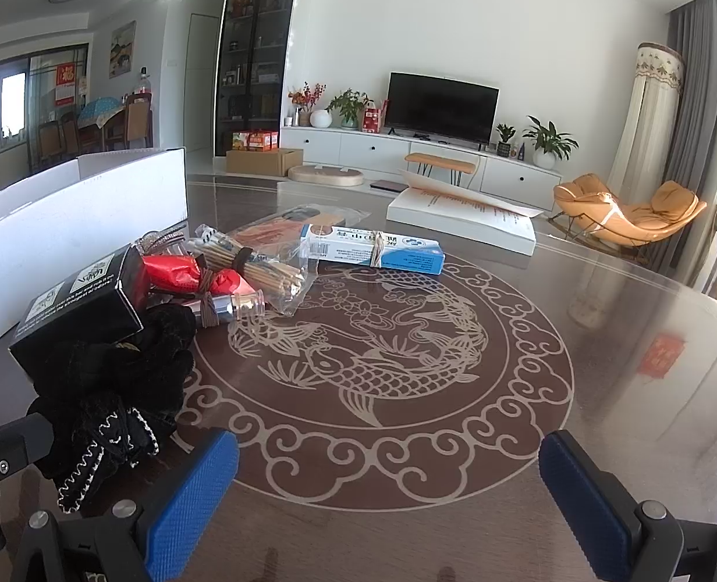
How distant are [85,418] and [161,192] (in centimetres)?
35.2

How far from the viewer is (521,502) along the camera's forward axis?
0.469 ft

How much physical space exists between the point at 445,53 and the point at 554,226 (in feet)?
5.683

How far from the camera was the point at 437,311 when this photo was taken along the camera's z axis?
0.951 feet

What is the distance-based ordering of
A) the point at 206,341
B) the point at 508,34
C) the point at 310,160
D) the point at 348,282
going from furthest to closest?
the point at 310,160
the point at 508,34
the point at 348,282
the point at 206,341

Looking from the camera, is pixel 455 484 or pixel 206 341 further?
pixel 206 341

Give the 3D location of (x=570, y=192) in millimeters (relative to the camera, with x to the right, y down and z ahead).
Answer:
(1269, -635, 1853)

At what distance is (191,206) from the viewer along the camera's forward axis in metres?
0.506

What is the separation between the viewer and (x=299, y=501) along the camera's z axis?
5.61 inches

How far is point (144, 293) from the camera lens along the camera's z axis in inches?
7.88

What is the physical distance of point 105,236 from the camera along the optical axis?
325 mm

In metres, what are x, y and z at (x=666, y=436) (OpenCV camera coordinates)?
(0.225, 0.101, 0.172)

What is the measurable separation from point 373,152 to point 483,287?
279.9cm

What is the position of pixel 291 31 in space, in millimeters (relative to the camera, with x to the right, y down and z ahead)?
(-666, -2437, 2656)

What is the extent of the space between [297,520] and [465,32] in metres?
3.318

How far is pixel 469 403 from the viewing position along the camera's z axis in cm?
20.4

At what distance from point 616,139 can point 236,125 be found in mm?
3545

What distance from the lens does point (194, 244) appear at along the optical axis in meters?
0.300

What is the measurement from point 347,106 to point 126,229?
2991 millimetres

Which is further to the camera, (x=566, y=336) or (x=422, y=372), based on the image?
(x=566, y=336)

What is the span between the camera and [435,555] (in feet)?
0.397

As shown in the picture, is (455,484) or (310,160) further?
(310,160)

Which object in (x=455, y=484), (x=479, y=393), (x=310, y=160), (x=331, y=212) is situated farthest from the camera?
(x=310, y=160)
